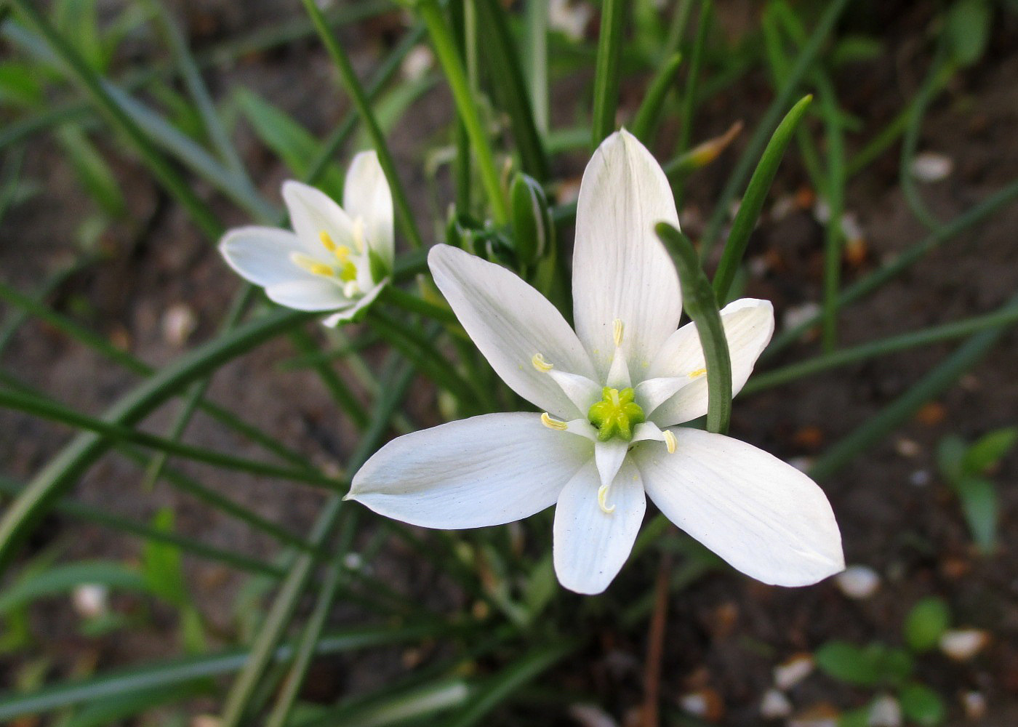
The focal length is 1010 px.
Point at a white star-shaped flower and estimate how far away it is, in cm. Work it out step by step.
Position in the image: (606, 408)
Edges: (443, 246), (781, 584)
Size in the image = √((781 − 443)² + (584 − 246)²) = 478 px
Physical size ≈ 4.0 cm
Depth = focal length × physical size / size in the image = 1010 × 4.0 / 478 = 8.5 cm
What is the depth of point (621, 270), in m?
0.09
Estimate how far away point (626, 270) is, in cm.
8.7
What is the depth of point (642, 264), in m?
0.09
